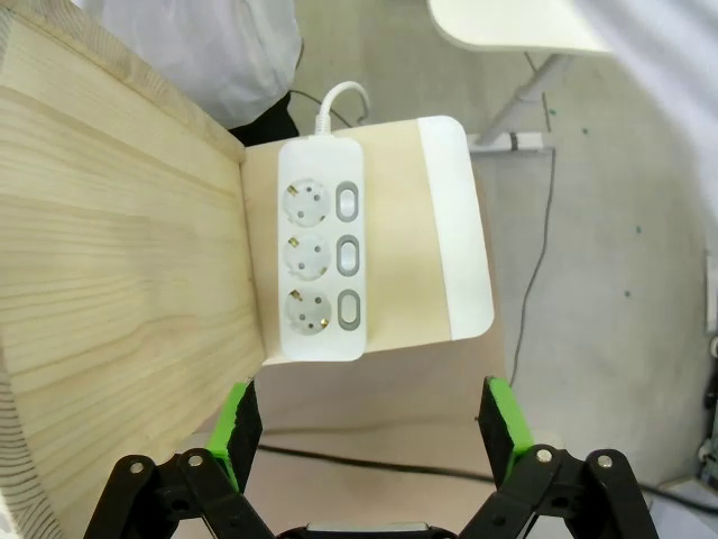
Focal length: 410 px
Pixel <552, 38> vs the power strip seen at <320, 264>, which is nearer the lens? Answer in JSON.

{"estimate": "power strip seen at <320, 264>"}

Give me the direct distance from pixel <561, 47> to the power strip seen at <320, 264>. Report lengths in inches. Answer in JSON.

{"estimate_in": 15.5}

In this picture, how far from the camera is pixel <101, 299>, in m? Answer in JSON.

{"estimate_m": 0.139}

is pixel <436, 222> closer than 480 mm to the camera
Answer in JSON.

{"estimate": true}

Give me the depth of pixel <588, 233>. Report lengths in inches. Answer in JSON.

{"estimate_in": 50.0}

